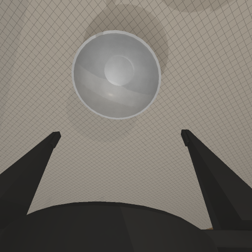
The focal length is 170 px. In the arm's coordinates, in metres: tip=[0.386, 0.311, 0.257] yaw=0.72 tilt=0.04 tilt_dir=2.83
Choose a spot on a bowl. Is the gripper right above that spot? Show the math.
Bowl: at (116, 74)
Going straight down, the gripper lands at: (127, 73)
Error right in the picture ≈ -0.017 m
Error up in the picture ≈ -0.001 m
Picture right, in the arm's axes = (cos(yaw), sin(yaw)) = (cos(0.72), sin(0.72)) = (0.752, 0.659)
Picture up, in the arm's axes = (-sin(yaw), cos(yaw)) = (-0.659, 0.752)
Move = error right × picture right + error up × picture up = -0.017 × (0.752, 0.659) + (-0.001) × (-0.659, 0.752) = (-0.012, -0.012) m
New position = tip + move = (0.386, 0.311) + (-0.012, -0.012) = (0.374, 0.299) m
Length of the move = √((-0.012)² + (-0.012)²) = 0.017 m
Lined up (within 0.02 m)? 0.017 < 0.02, so yes
